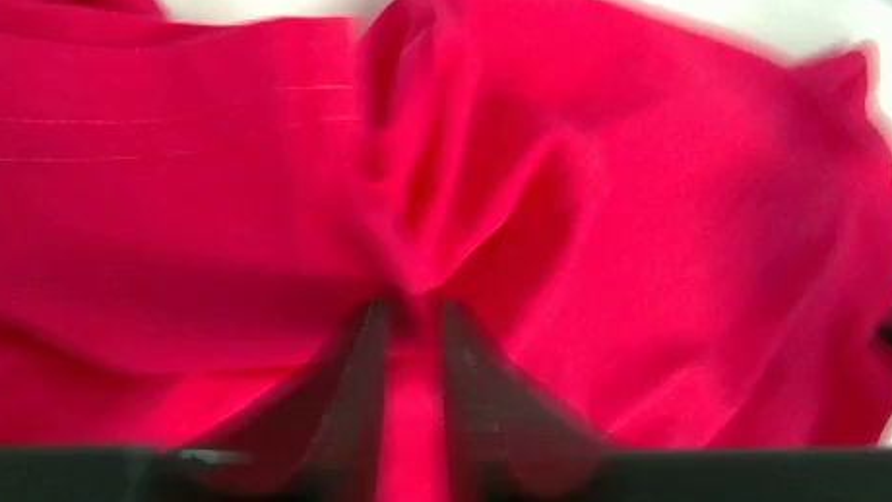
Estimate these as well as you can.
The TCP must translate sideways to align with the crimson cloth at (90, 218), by 6 cm left.
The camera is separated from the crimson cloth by 15 cm.
